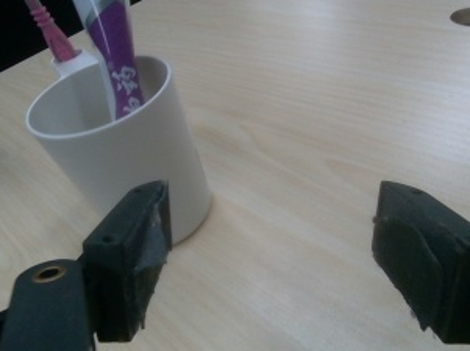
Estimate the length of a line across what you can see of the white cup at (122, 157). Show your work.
Physical size ≈ 6.5 cm
Endpoints: (67, 175), (189, 136)
Apparent size = √((189 - 67)² + (175 - 136)²) = 128 px
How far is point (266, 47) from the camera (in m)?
0.390
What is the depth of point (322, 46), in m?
0.366
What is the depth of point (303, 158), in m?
0.249
